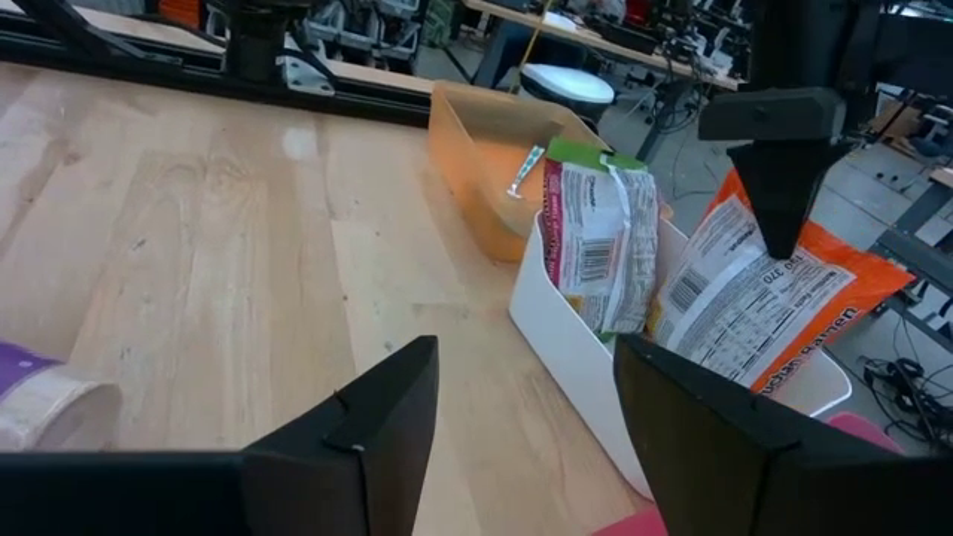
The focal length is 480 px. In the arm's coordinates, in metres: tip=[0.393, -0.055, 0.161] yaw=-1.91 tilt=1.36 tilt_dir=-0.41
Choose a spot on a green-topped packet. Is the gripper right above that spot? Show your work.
Green-topped packet: at (599, 240)
Where the gripper would land: below the image
Gap right in the image ≈ 0.095 m
Gap up in the image ≈ 0.206 m
Image right, in the arm's axes = (cos(yaw), sin(yaw)) = (cos(-1.91), sin(-1.91)) = (-0.333, -0.943)
Image up, in the arm's axes = (-sin(yaw), cos(yaw)) = (0.943, -0.333)
Move = gap right × image right + gap up × image up = 0.095 × (-0.333, -0.943) + 0.206 × (0.943, -0.333) = (0.163, -0.158) m
Goal = tip + move = (0.393, -0.055) + (0.163, -0.158) = (0.556, -0.213) m
Distance to move = √(0.163² + (-0.158)²) = 0.227 m
Lined up (within 0.02 m)? 0.227 ≥ 0.02, so no
